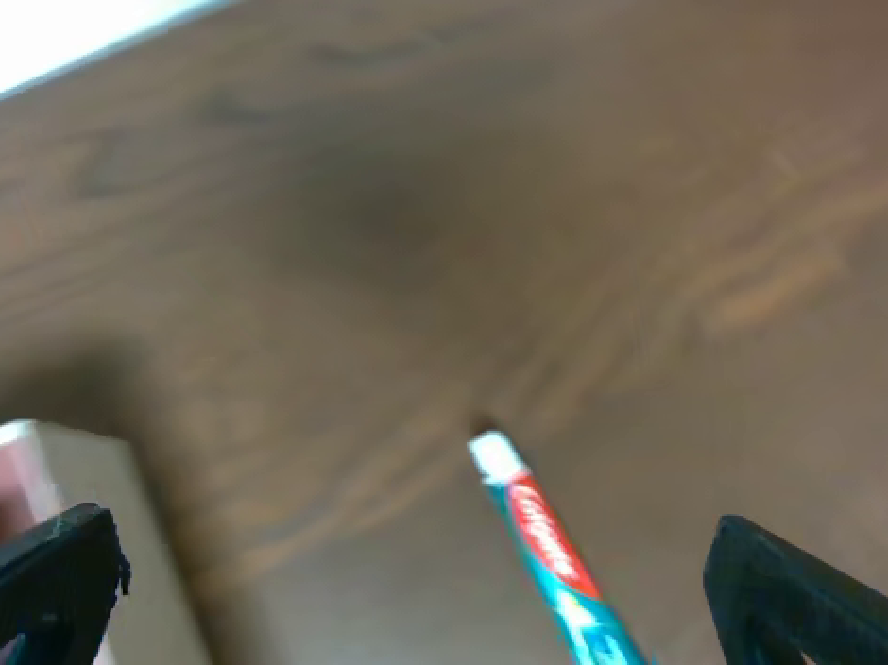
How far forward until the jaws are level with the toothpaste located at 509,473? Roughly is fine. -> Roughly 18 centimeters
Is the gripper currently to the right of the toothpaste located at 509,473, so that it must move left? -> No
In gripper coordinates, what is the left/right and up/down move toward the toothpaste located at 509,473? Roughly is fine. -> Right by 5 centimeters; down by 12 centimeters
